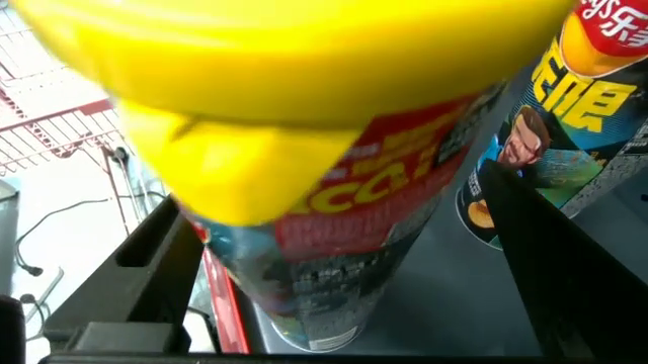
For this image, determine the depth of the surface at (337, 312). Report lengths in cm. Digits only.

12

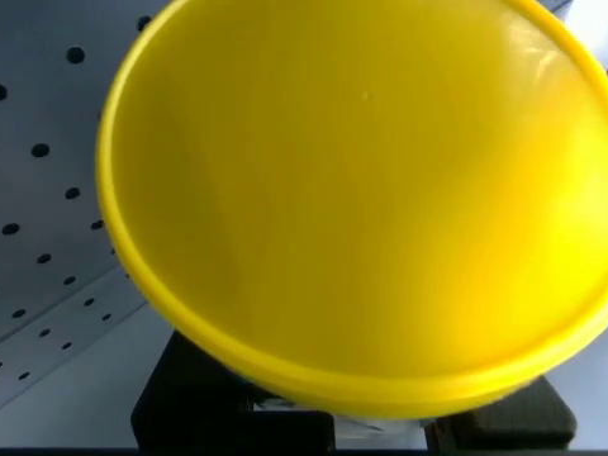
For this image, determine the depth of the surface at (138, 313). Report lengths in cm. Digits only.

26

